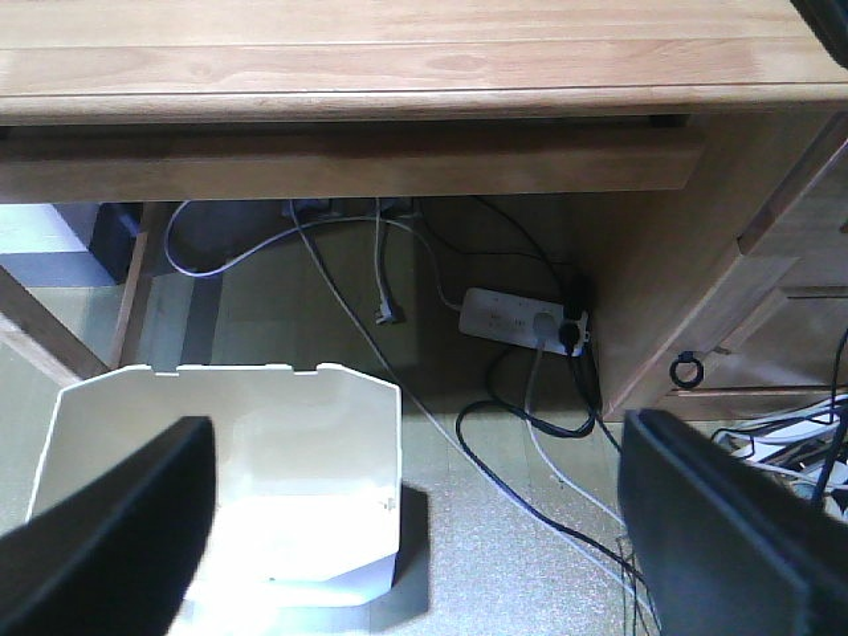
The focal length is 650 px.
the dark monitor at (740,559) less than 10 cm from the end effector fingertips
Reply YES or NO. YES
